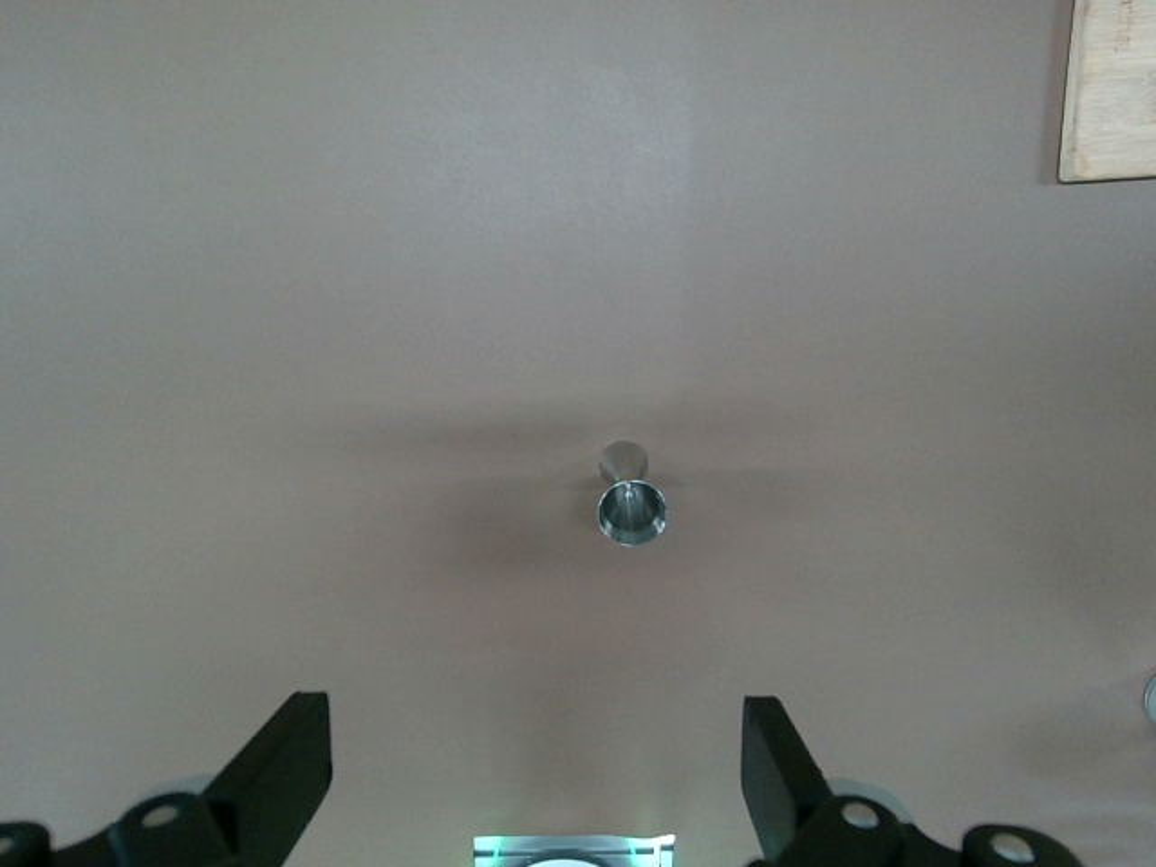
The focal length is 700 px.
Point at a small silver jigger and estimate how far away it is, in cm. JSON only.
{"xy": [633, 510], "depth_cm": 51.1}
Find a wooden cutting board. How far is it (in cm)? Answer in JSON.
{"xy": [1109, 100], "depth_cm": 50.1}
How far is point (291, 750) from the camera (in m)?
0.13
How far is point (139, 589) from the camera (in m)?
0.61
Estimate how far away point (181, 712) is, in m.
0.64
